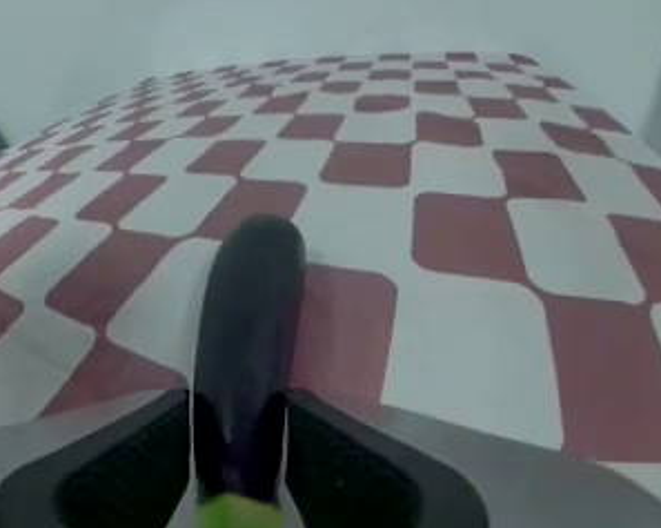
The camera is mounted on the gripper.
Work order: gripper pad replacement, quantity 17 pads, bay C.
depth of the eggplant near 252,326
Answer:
Depth: 0.117 meters.
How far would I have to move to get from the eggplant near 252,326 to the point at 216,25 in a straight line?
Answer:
Around 0.861 meters, point to point.
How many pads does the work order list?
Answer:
17 pads
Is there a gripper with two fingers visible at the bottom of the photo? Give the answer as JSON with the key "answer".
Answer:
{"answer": "yes"}
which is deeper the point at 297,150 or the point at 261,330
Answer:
The point at 297,150 is deeper.
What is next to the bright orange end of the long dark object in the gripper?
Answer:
The end of the long dark object is green, not orange, and it is next to the gripper's black fingers.
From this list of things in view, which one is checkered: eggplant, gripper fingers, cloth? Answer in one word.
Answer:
Cloth
